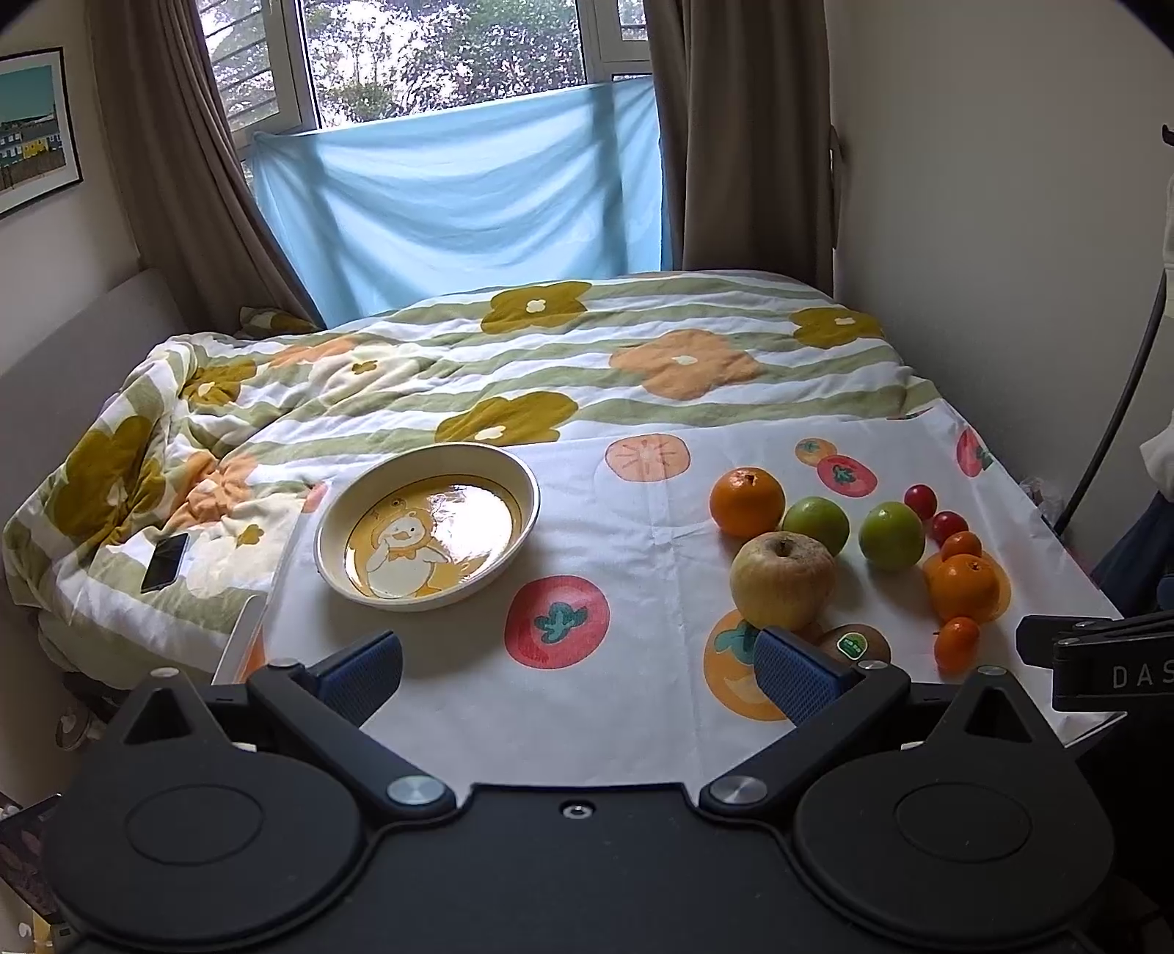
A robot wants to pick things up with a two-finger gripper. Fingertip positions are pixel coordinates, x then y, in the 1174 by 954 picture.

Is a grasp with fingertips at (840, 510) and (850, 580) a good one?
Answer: No

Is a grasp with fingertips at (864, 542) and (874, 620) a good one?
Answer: No

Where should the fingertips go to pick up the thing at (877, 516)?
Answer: [[861, 512], [905, 589]]

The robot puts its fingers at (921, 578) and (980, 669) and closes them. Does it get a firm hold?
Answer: Yes

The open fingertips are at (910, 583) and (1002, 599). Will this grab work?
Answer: Yes

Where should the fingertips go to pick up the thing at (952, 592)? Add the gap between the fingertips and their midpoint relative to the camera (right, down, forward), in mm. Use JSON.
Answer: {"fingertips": [[919, 602], [999, 622]], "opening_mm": 71, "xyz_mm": [278, 76, 322]}

